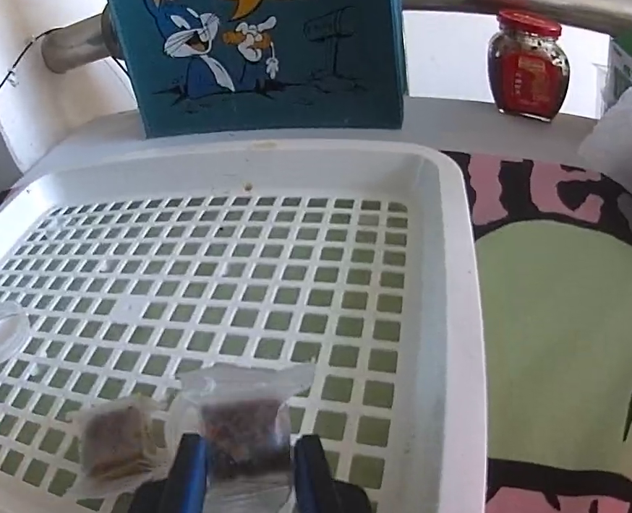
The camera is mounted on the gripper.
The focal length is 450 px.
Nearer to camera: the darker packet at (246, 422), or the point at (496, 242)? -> the darker packet at (246, 422)
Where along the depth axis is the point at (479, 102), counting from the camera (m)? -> 0.422 meters
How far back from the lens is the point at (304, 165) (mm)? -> 267 millimeters
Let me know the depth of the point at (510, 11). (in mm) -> 358 millimeters
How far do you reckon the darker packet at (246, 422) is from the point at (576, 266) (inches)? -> 7.9 inches
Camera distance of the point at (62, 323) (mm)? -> 203 millimeters
